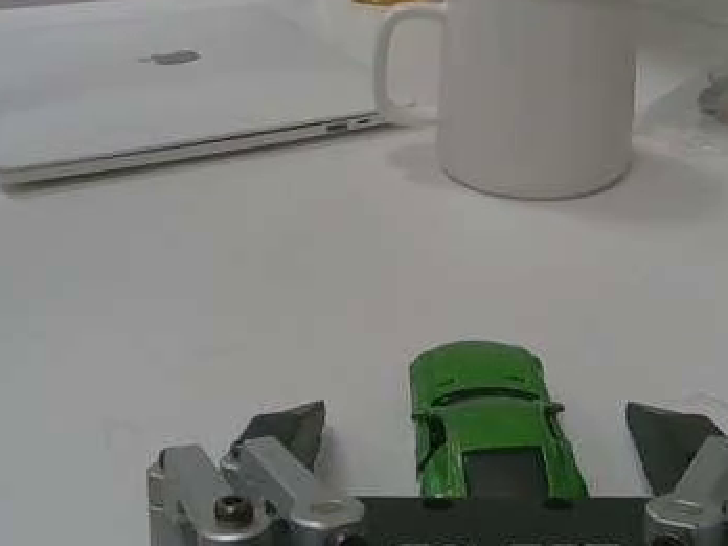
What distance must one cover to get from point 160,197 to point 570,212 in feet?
0.598

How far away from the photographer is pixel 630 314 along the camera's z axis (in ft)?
0.903

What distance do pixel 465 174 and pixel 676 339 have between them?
14.0 centimetres

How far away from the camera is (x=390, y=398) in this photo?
24.2cm

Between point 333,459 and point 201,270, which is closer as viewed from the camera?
point 333,459

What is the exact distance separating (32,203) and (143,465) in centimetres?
19.4

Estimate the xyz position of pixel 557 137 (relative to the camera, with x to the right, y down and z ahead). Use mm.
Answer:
(83, -58, 345)

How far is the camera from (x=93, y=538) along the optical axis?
202 mm

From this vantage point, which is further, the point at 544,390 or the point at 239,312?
the point at 239,312

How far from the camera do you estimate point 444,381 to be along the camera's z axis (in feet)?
0.718

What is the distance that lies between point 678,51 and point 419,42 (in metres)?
0.193

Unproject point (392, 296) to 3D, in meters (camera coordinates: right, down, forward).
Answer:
(0.010, 0.008, 0.293)

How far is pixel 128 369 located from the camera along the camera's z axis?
26.2 centimetres

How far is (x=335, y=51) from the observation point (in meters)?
0.547

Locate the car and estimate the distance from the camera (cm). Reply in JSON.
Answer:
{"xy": [494, 417], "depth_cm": 19.6}

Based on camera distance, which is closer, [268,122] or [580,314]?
[580,314]

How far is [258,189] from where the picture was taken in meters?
0.380

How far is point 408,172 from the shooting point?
0.392 metres
